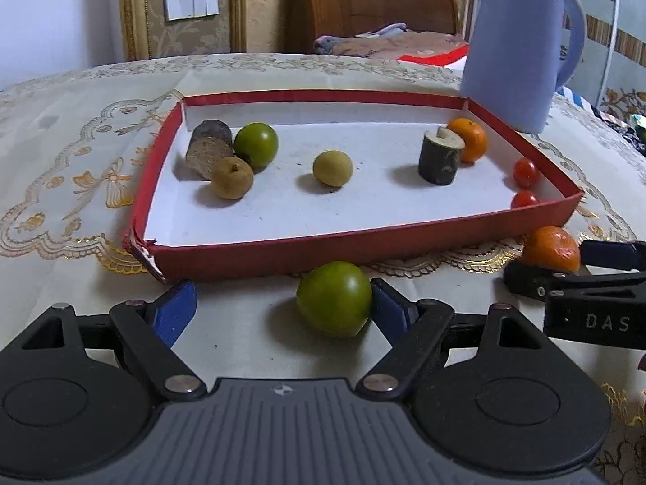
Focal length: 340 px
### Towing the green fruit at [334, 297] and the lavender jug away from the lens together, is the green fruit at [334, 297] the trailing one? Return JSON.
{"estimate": "yes"}

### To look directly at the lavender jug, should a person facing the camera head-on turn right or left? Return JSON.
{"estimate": "left"}

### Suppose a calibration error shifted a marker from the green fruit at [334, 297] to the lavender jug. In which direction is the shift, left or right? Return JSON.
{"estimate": "right"}

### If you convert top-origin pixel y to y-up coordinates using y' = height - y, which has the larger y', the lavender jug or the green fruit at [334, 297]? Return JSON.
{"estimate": "the lavender jug"}

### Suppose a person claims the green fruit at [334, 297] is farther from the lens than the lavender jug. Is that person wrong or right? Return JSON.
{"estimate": "wrong"}

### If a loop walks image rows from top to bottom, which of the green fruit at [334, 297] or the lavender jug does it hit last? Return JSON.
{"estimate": "the green fruit"}

